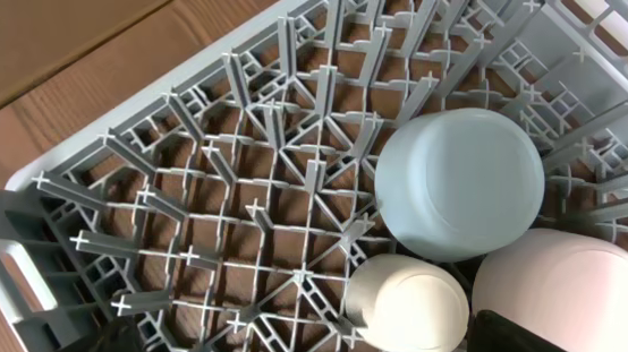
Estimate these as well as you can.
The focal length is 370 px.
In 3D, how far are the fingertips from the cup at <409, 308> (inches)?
5.8 inches
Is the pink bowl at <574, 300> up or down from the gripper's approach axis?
down
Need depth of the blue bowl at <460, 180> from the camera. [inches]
9.7 inches
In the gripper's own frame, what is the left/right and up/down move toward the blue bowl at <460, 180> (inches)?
4.3 inches right, 0.9 inches down
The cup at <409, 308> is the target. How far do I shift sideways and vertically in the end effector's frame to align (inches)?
2.7 inches right, 3.3 inches down
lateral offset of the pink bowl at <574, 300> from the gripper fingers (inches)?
7.0 inches right
